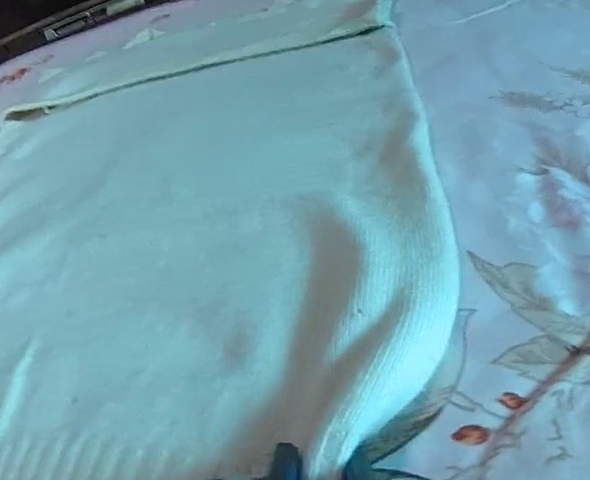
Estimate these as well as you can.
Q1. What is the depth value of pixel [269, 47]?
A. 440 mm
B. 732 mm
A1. A

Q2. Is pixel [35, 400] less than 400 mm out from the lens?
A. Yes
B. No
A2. A

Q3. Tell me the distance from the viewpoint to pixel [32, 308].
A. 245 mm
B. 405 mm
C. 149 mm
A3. A

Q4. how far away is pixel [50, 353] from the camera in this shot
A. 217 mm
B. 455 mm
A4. A

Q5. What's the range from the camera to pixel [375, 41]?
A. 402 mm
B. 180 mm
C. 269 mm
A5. A

